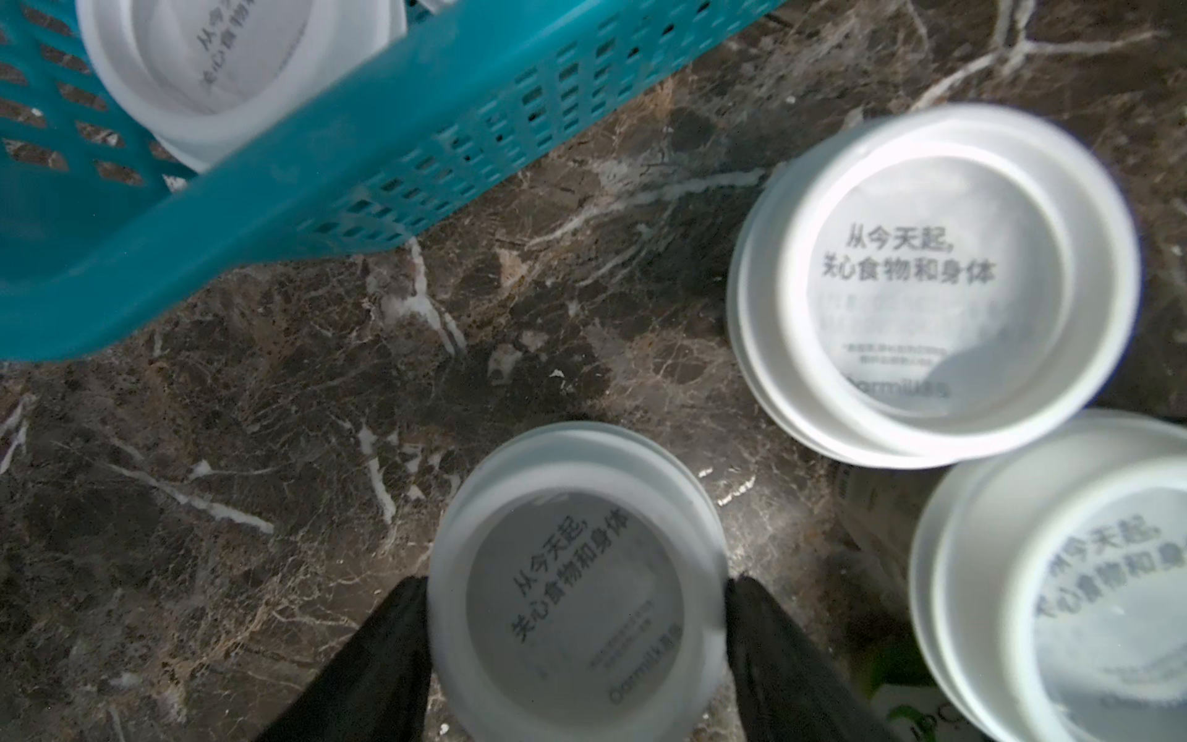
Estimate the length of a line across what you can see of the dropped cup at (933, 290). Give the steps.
True span: about 6.3 cm
Endpoints: (896, 118), (970, 458)
Span in pixels = sqrt((970 - 896)^2 + (458 - 118)^2) = 348 px
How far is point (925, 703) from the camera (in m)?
0.13
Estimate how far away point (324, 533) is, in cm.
17.8
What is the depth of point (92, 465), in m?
0.19
